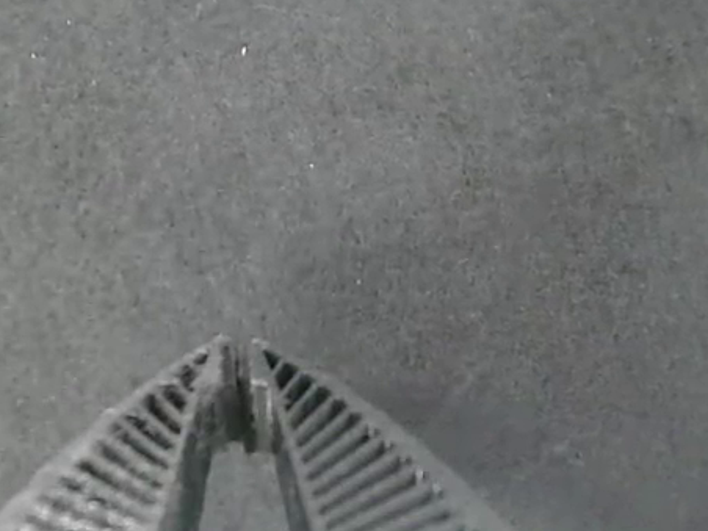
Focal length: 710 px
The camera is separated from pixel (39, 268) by 152 mm.
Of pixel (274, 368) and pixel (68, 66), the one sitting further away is pixel (68, 66).
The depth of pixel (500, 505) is 153 mm.
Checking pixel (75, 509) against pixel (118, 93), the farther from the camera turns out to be pixel (118, 93).
